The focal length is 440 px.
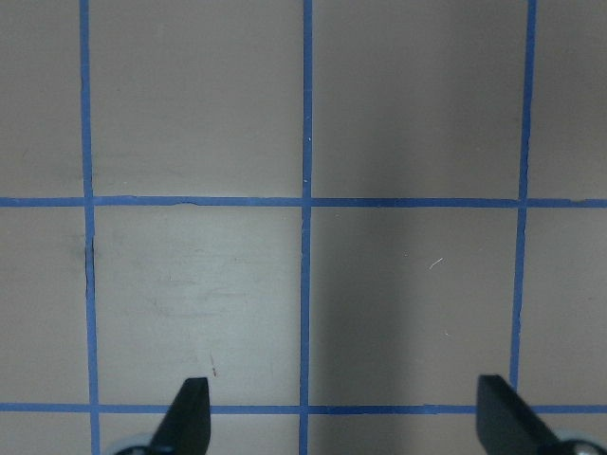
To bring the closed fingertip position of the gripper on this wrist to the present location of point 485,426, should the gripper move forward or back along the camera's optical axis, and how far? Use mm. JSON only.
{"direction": "back", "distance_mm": 21}

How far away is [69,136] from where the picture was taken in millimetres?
480

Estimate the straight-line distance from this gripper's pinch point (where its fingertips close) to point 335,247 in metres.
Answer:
0.33

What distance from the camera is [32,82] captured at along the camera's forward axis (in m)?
0.47

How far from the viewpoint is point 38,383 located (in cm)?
50.0

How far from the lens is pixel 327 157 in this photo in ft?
1.59

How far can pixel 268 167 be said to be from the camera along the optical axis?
485 mm

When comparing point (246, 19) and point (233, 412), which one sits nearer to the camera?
point (246, 19)

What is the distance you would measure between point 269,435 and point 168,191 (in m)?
0.30

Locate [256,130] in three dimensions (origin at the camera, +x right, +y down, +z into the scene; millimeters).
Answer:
(-56, -106, 482)

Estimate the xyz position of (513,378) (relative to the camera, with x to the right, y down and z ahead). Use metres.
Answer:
(0.237, 0.175, 0.505)

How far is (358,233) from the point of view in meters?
0.49

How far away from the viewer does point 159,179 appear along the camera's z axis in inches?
19.09

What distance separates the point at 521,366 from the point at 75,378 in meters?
0.51

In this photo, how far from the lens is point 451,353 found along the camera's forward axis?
50.2 cm

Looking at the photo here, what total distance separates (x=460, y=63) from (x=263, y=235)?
287mm

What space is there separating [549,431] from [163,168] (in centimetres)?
44.8

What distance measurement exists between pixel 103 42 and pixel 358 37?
0.28 m

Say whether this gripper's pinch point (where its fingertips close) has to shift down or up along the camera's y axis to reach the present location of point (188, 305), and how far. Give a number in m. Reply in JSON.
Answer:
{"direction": "down", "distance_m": 0.031}

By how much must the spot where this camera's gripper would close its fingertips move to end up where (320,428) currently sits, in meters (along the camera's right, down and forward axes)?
(0.003, 0.176, 0.347)

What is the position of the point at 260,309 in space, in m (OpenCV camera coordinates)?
(-0.054, 0.094, 0.496)

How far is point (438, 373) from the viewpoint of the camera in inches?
19.82

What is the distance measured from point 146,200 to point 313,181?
0.611 feet
